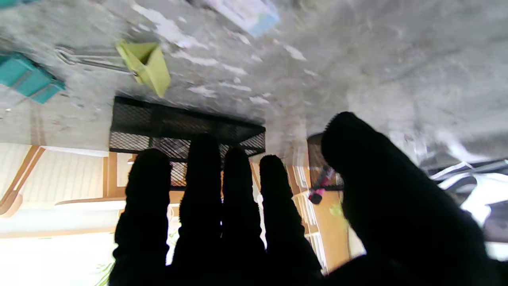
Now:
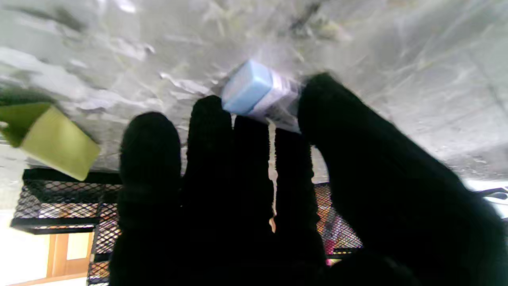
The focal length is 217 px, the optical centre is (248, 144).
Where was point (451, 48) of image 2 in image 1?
[385, 14]
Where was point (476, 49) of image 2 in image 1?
[401, 15]
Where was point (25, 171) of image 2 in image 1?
[115, 97]
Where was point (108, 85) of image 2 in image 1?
[192, 33]
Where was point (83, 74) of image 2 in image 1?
[182, 26]
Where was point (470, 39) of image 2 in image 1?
[394, 9]
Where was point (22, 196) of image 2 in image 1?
[111, 115]
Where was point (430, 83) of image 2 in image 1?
[381, 38]
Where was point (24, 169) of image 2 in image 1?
[114, 95]
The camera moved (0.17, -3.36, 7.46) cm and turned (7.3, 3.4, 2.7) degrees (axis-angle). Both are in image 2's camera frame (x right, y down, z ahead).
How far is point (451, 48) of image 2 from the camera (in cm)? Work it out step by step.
In image 1: (385, 14)
Lens distortion: small
With the camera's turn undone = (385, 14) rotated by (-7.3, -3.4, -2.7) degrees = (355, 47)
Shift in x = 355 - 451 = -96 px
Pixels from centre = 355 - 248 = 107 px
Depth = (focal length × move right - pixels from centre × move ahead) / shift = (217 × 0.17 - 107 × 7.46) / (-96) = (36.89 - 798.22) / (-96) = -761.33 / (-96) = 7.9 cm
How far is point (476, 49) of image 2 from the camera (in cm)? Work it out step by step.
In image 1: (401, 15)
Lens distortion: too large to triangulate
Depth by eye ≈ 7.9 cm
